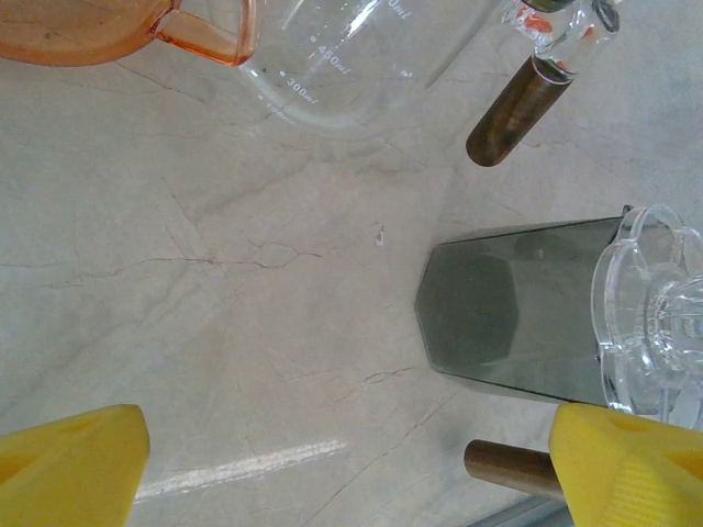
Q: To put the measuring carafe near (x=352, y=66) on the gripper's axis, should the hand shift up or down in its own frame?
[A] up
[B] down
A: [A] up
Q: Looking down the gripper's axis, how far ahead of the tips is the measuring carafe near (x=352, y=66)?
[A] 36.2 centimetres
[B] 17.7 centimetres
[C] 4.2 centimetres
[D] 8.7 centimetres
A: [B] 17.7 centimetres
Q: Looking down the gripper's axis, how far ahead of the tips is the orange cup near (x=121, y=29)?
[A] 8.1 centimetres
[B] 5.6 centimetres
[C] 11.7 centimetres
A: [C] 11.7 centimetres
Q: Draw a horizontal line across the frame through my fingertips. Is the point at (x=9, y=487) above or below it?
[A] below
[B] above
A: [A] below
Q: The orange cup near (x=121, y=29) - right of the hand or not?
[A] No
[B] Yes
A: [A] No
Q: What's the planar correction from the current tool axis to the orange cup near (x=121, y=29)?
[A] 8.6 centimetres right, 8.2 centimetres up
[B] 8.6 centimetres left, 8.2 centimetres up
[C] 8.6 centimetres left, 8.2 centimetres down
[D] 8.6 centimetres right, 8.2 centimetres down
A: [B] 8.6 centimetres left, 8.2 centimetres up
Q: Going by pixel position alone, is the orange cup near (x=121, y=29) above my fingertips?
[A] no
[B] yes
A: [B] yes
